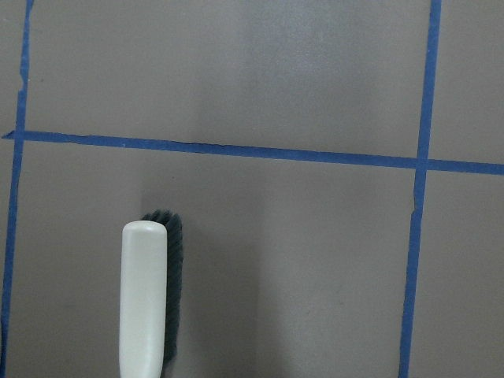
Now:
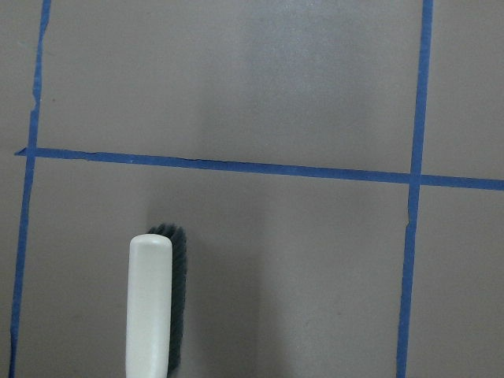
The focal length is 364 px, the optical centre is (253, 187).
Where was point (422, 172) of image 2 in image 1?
[429, 157]
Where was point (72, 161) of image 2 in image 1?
[62, 144]
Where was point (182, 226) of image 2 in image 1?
[177, 213]
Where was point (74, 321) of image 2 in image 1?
[66, 311]
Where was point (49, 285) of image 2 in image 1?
[40, 274]
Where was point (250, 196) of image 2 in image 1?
[248, 181]
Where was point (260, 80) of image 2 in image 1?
[259, 59]
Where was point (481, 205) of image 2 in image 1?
[490, 191]
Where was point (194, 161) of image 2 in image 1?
[190, 145]
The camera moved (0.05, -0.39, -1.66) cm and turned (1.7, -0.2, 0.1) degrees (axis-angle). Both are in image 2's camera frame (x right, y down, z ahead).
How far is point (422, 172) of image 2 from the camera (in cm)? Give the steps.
In image 1: (429, 157)
Lens distortion: small
With the camera's turn undone = (429, 157) rotated by (-1.7, 0.2, -0.1) degrees = (430, 168)
Disparity in x = 430 - 422 = 8 px, too small to triangulate
Depth ≈ 35.7 cm
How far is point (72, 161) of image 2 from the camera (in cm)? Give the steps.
In image 1: (62, 144)
Lens distortion: small
With the camera's turn undone = (62, 144) rotated by (-1.7, 0.2, -0.1) degrees = (64, 155)
Disparity in x = 64 - 72 = -8 px, too small to triangulate
Depth ≈ 39.2 cm
